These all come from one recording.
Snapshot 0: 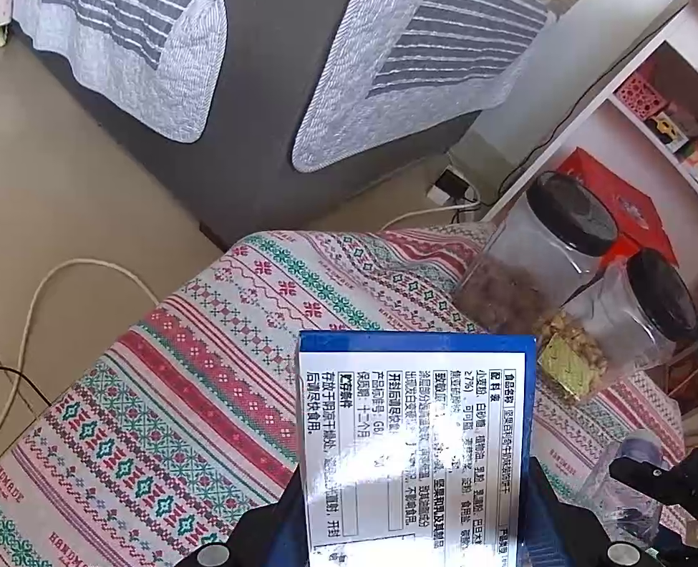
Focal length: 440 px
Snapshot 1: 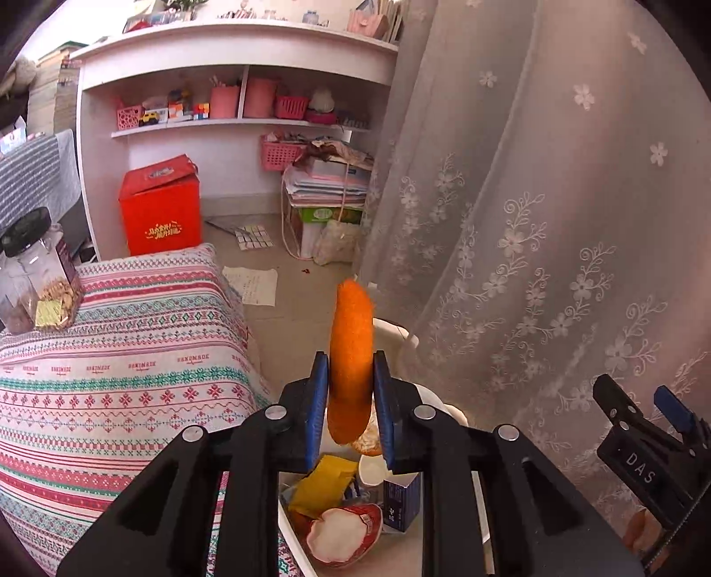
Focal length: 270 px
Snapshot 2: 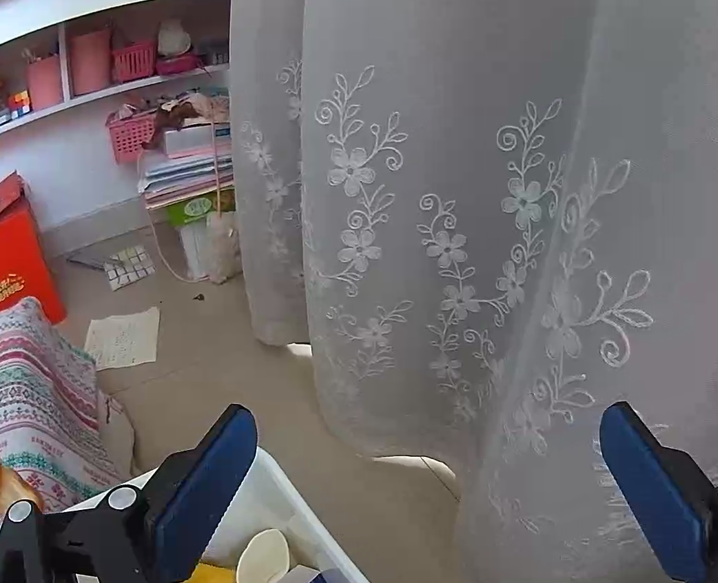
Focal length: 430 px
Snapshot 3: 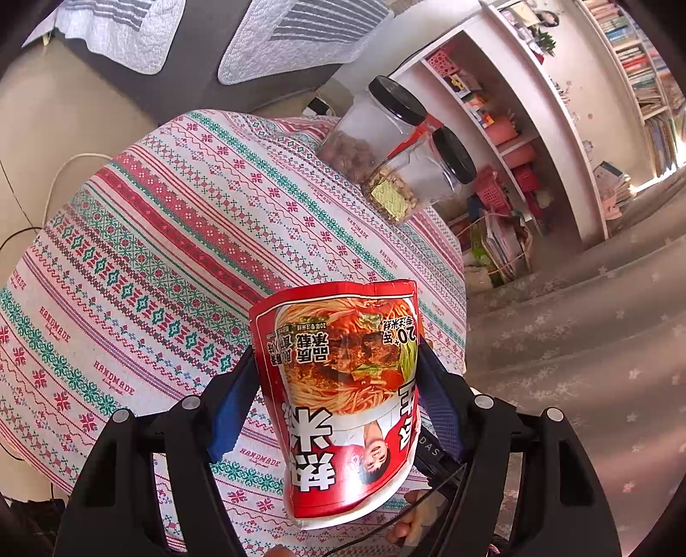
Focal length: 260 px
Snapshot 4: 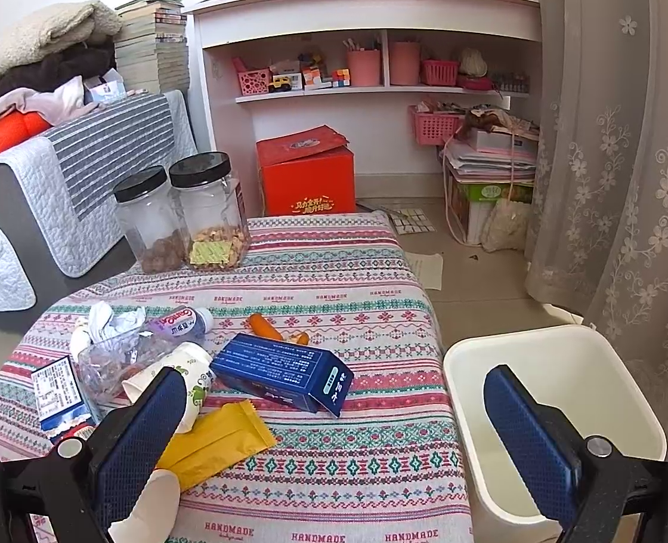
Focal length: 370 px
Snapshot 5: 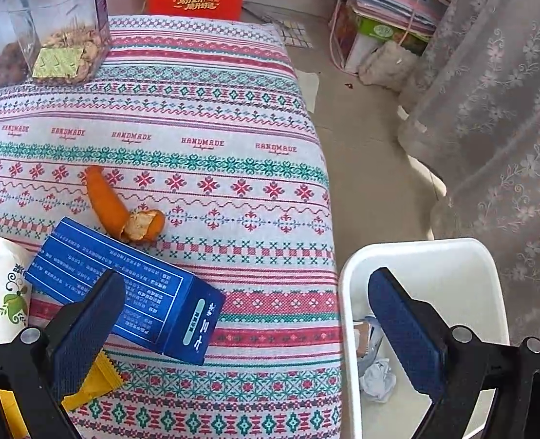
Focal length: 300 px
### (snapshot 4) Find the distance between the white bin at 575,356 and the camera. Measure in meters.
0.391

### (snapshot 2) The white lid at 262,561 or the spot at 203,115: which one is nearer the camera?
white lid at 262,561

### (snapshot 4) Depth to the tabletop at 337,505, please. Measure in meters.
0.253

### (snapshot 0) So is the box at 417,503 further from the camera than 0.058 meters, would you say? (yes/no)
Yes

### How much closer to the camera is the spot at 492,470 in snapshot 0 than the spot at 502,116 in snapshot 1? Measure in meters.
0.248

